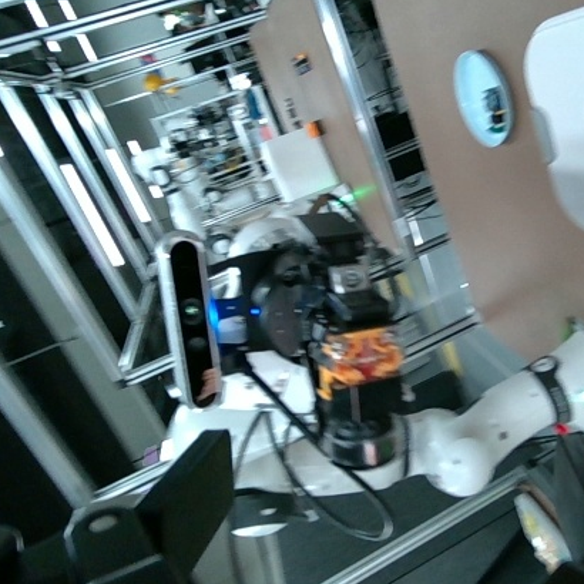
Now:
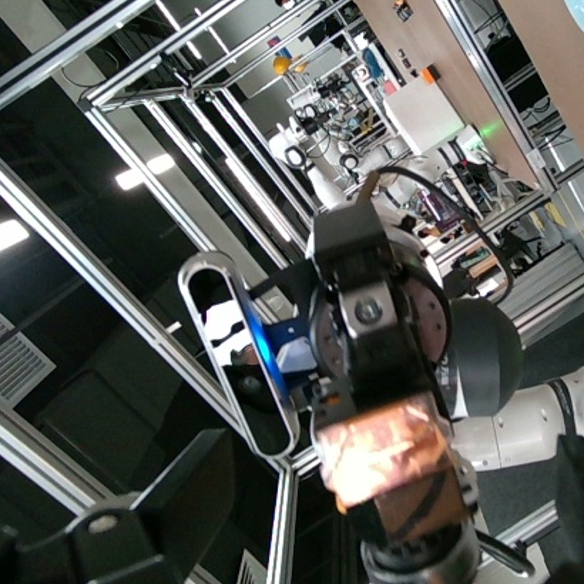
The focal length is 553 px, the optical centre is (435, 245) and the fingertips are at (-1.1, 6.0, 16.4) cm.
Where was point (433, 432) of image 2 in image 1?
[394, 351]
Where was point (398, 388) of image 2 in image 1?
[376, 322]
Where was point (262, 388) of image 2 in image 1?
[206, 348]
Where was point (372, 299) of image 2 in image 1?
[353, 273]
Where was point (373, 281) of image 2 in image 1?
[352, 263]
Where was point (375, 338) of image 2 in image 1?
[357, 294]
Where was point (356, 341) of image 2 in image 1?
[343, 295]
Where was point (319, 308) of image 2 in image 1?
[273, 289]
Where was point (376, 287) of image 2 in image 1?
[355, 266]
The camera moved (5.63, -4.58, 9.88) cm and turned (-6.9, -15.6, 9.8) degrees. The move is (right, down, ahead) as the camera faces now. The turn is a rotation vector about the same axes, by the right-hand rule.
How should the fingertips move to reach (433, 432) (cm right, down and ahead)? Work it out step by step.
In image 1: (394, 351)
Lens distortion: small
With the camera's turn undone = (394, 351) rotated by (6.9, 15.6, -9.8) degrees = (558, 277)
Disparity in y = 277 - 432 = -155 px
Pixels from centre = 277 - 245 = 32 px
Depth = (focal length * move down - pixels from centre * move ahead) / disparity = (553 * (-4.58) - 32 * 9.88) / (-155) = (-2532.74 - 316.16) / (-155) = -2848.9 / (-155) = 18.4 cm
Right of the camera = (x - centre x) * depth / focal length = (433 - 435) * 18.4 / 553 = -0.1 cm
Down from the camera = (y - centre y) * depth / focal length = (432 - 245) * 18.4 / 553 = 6.2 cm
Offset = (right, down, depth) - fingertips = (-0.1, 6.2, 18.4) - (-1.1, 6.0, 16.4) = (1.0, 0.2, 2.0) cm
Is that point where the fingertips would close? no
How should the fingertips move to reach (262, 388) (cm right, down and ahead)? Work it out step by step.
In image 1: (206, 348)
Lens distortion: small
With the camera's turn undone = (206, 348) rotated by (6.9, 15.6, -9.8) degrees = (383, 298)
Disparity in x = 383 - 262 = 121 px
Pixels from centre = 383 - 435 = -52 px
Depth = (focal length * move right - pixels from centre * move ahead) / disparity = (553 * 5.63 - (-52) * 9.88) / 121 = (3113.39 - (-513.76)) / 121 = 3627.15 / 121 = 30.0 cm
Right of the camera = (x - centre x) * depth / focal length = (262 - 435) * 30.0 / 553 = -9.4 cm
Down from the camera = (y - centre y) * depth / focal length = (388 - 245) * 30.0 / 553 = 7.8 cm
Offset = (right, down, depth) - fingertips = (-9.4, 7.8, 30.0) - (-1.1, 6.0, 16.4) = (-8.3, 1.8, 13.6) cm
Is that point where the fingertips would close? no
